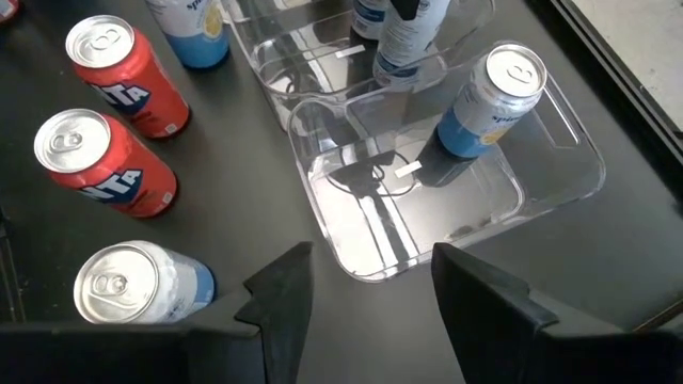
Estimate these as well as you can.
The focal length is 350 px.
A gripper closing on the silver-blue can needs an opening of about six centimetres.
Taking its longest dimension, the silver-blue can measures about thirteen centimetres.
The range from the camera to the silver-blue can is thirty-one centimetres.
